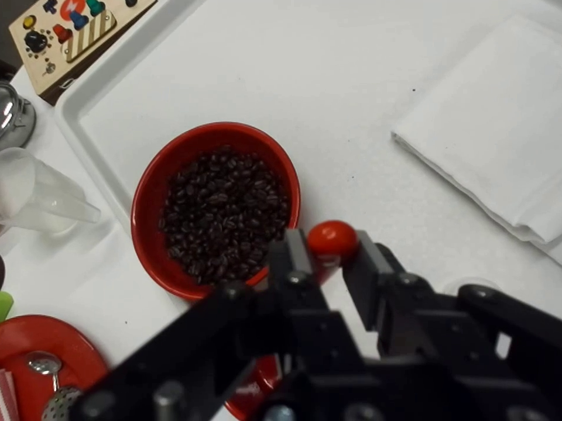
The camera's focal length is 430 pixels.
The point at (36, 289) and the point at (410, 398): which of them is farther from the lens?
point at (36, 289)
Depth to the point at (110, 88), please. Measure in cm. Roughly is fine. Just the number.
52
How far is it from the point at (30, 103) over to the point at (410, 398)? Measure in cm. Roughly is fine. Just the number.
58
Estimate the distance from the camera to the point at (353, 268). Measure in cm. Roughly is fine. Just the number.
17
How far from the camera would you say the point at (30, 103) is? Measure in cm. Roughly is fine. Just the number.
52
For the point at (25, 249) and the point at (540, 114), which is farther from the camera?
point at (25, 249)
